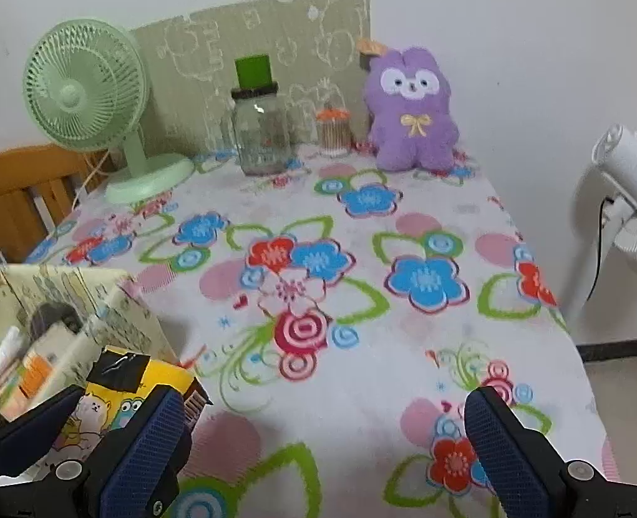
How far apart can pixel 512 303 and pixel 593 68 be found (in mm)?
580

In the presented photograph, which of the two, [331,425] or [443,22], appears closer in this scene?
[331,425]

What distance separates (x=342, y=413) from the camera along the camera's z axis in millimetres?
251

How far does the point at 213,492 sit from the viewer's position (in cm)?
20.8

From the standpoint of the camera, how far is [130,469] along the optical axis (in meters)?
0.071

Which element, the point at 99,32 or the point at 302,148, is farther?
the point at 302,148

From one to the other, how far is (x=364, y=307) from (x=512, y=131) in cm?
53.1

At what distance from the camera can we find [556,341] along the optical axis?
27.6 cm

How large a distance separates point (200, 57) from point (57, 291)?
52.2 centimetres

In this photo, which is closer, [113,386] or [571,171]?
[113,386]

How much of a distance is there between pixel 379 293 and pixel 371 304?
0.055ft

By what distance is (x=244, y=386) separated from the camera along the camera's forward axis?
279 mm

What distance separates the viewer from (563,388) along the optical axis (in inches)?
9.39

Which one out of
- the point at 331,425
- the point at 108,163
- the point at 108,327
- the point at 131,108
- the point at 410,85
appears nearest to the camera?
the point at 108,327

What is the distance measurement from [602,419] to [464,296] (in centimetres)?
100.1

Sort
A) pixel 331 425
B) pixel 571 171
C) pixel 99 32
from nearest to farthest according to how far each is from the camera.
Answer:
1. pixel 331 425
2. pixel 99 32
3. pixel 571 171

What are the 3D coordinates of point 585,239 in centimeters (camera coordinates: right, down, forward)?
(62.6, -5.7, 74.7)

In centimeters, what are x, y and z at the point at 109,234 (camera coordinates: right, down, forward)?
(-30.8, -4.0, 50.7)

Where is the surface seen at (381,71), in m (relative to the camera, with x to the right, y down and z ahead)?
(0.098, -0.298, 0.552)

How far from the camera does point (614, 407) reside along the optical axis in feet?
2.863

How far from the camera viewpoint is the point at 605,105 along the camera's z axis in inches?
22.30

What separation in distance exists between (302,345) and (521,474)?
0.247 m

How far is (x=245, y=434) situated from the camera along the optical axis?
24.4 cm
